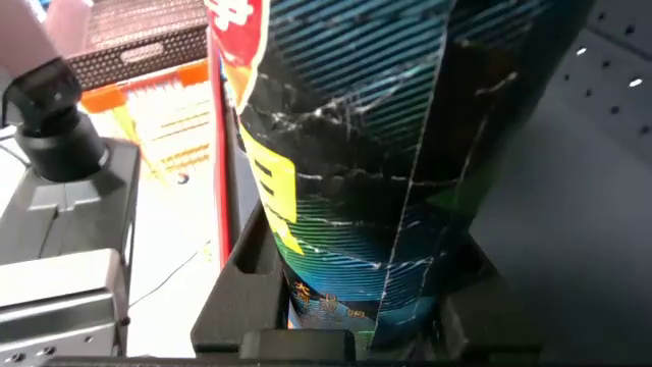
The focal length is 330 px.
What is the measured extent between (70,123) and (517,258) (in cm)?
44.4

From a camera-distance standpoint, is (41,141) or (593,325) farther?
(41,141)

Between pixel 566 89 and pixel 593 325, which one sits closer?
pixel 593 325

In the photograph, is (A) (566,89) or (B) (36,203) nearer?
(A) (566,89)

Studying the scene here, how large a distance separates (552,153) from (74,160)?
489mm

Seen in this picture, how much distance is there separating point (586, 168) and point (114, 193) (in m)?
0.487

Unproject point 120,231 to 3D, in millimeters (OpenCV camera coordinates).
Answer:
(-230, 56, 376)

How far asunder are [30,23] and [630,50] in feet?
1.616

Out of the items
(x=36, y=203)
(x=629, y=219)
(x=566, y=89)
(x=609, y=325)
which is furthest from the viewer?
(x=36, y=203)

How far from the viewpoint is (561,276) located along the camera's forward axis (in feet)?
0.675

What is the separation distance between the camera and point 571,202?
244 millimetres

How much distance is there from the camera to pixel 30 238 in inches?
13.50

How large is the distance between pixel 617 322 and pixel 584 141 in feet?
0.535

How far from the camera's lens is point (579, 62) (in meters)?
0.286

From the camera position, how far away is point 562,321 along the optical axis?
18.8 cm

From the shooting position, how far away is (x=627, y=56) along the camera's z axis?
0.817 ft

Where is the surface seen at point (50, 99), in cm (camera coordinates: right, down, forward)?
(-26.9, -8.2, 32.6)

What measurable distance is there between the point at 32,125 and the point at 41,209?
0.315ft

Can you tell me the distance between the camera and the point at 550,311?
0.632 feet

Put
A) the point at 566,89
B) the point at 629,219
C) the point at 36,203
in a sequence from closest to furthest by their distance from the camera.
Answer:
the point at 629,219 < the point at 566,89 < the point at 36,203

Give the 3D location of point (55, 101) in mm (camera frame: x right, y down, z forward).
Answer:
(-268, -81, 331)

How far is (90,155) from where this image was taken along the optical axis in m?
0.394

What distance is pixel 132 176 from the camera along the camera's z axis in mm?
433
